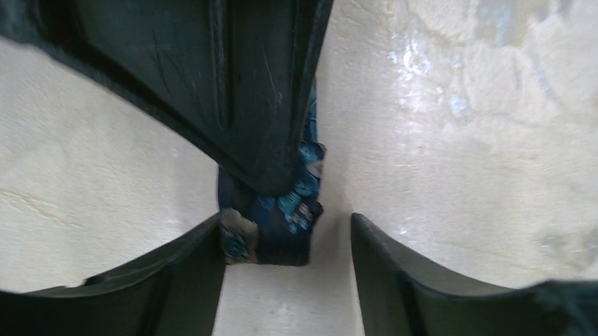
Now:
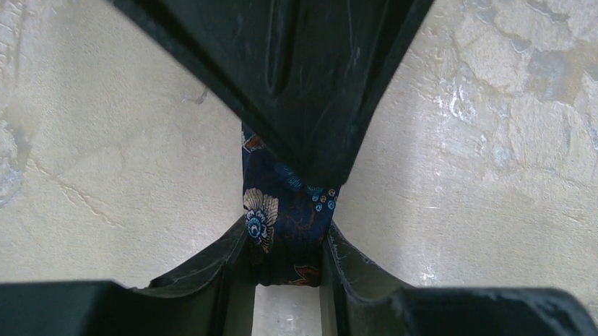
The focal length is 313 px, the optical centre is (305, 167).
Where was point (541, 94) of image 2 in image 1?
[491, 40]
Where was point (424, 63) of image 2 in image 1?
[374, 18]
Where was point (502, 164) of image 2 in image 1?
[459, 114]
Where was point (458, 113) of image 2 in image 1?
[413, 68]
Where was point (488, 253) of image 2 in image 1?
[454, 203]
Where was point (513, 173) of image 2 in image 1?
[471, 122]
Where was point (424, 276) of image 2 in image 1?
[395, 233]
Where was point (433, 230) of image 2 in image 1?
[400, 188]
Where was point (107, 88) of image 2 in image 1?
[34, 78]
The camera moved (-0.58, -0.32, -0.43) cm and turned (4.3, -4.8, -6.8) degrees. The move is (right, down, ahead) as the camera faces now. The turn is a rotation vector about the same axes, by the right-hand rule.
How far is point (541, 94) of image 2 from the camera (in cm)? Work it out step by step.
In image 1: (491, 40)
Lens distortion: small
Corrected for the turn = (491, 40) rotated by (-4.3, 4.8, 6.8) degrees = (536, 85)
Shift in y = 85 - 94 = -9 px, too small to triangulate
Estimated depth ≈ 15.0 cm
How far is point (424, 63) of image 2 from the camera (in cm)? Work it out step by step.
In image 1: (374, 18)
Lens distortion: small
Corrected for the turn = (374, 18) rotated by (-4.3, 4.8, 6.8) degrees = (415, 53)
Shift in y = 53 - 63 = -10 px
Pixels from centre = 53 - 167 = -114 px
Depth = (focal length * move down - pixels from centre * move ahead) / shift = (313 * (-0.32) - (-114) * (-0.43)) / (-10) = (-100.16 - 49.02) / (-10) = -149.18 / (-10) = 14.9 cm
